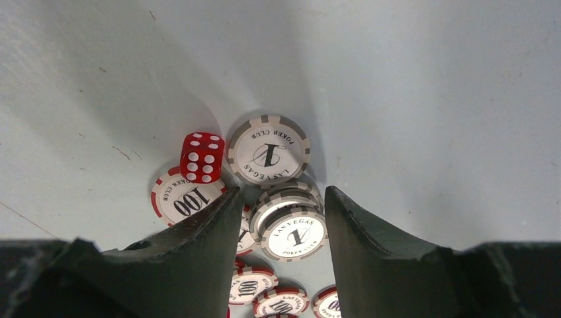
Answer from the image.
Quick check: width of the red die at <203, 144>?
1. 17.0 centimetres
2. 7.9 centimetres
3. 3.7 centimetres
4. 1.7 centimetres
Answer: 4. 1.7 centimetres
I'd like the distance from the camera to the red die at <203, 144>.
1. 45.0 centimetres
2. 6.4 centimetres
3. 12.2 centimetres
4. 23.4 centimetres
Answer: 3. 12.2 centimetres
